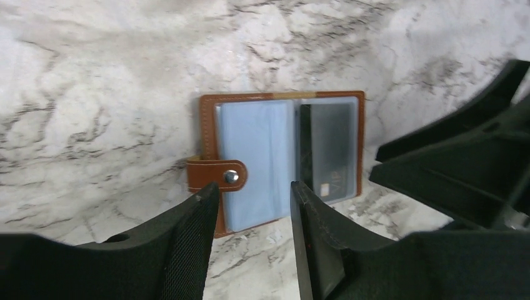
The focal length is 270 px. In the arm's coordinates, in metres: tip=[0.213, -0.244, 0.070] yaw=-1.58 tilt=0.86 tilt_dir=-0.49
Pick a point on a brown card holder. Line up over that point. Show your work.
Brown card holder: at (209, 168)
Going straight down, the gripper lands at: (231, 175)
Gap right in the image ≈ -0.014 m
Gap up in the image ≈ 0.006 m
Image right, in the arm's axes = (cos(yaw), sin(yaw)) = (cos(-1.58), sin(-1.58)) = (-0.009, -1.000)
Image up, in the arm's axes = (-sin(yaw), cos(yaw)) = (1.000, -0.009)
Move = gap right · image right + gap up · image up = -0.014 · (-0.009, -1.000) + 0.006 · (1.000, -0.009) = (0.006, 0.014) m
Target = tip + move = (0.213, -0.244) + (0.006, 0.014) = (0.219, -0.230) m
Length of the move = √(0.006² + 0.014²) = 0.015 m
Lined up to begin with (within 0.02 m)? 0.015 < 0.02, so yes
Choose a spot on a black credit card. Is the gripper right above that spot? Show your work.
Black credit card: at (326, 127)
Going straight down, the gripper lands at: (231, 175)
Gap right in the image ≈ 0.091 m
Gap up in the image ≈ 0.029 m
Image right, in the arm's axes = (cos(yaw), sin(yaw)) = (cos(-1.58), sin(-1.58)) = (-0.009, -1.000)
Image up, in the arm's axes = (-sin(yaw), cos(yaw)) = (1.000, -0.009)
Move = gap right · image right + gap up · image up = 0.091 · (-0.009, -1.000) + 0.029 · (1.000, -0.009) = (0.028, -0.091) m
Target = tip + move = (0.213, -0.244) + (0.028, -0.091) = (0.241, -0.335) m
Length of the move = √(0.028² + (-0.091)²) = 0.095 m
Lined up (within 0.02 m)? 0.095 ≥ 0.02, so no
